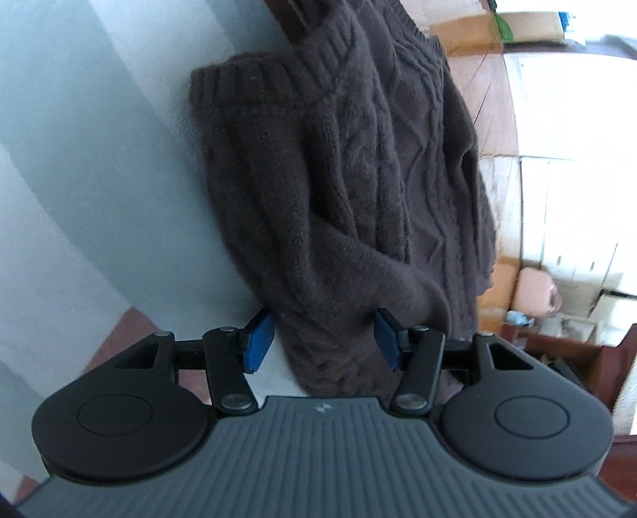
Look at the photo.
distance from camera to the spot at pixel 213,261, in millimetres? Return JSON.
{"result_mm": 132}
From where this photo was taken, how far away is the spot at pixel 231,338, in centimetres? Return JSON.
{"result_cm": 9.8}
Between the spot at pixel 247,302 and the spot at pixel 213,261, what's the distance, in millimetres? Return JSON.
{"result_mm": 31}
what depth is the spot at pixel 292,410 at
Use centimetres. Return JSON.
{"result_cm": 6.2}
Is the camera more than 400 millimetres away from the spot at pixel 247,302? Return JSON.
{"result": false}
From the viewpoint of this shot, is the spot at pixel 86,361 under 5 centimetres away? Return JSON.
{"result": false}
